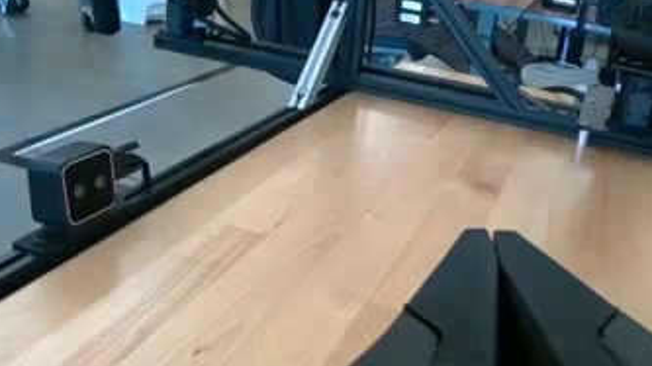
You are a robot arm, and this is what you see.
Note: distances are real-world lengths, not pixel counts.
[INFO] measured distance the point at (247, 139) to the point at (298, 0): 1803 mm.
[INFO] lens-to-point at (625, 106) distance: 687 mm.
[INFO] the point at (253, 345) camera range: 369 mm.
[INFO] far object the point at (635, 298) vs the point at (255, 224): The point at (255, 224).
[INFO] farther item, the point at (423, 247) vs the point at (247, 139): The point at (247, 139).
